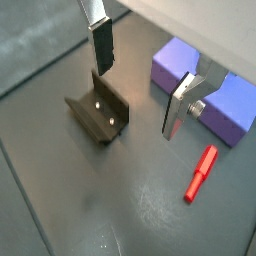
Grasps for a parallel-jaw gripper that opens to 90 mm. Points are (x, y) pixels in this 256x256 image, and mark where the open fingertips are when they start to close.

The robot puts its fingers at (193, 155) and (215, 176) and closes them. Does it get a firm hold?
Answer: Yes

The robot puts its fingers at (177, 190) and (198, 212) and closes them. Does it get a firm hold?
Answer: No

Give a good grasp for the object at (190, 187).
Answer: [[189, 165], [210, 184]]

